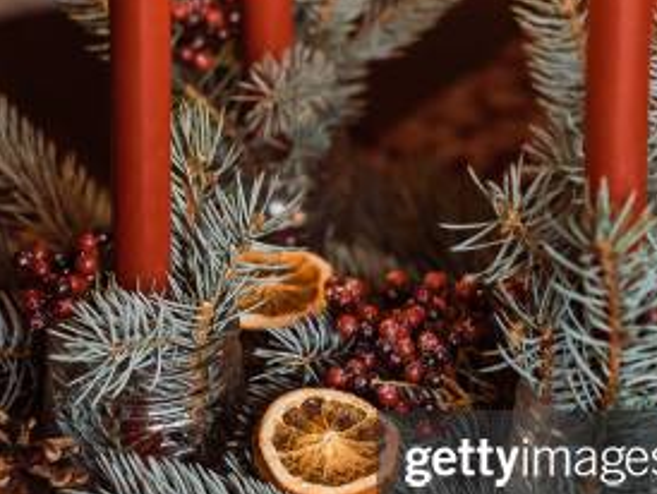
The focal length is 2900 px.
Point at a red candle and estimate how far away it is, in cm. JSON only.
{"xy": [140, 3], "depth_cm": 93.2}
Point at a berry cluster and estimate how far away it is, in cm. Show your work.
Position in the image: (406, 336)
Edge pixels: (327, 372), (487, 308)
Size in the image = sqrt((487 - 327)**2 + (372 - 308)**2) = 172 px
Actual size ~ 6.0 cm
Distance from the camera = focal length * actual size / size in the image = 2900 * 6.0 / 172 = 101.2 cm
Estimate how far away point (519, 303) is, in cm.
96.6
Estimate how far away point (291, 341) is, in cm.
103.2
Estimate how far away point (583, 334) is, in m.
0.933
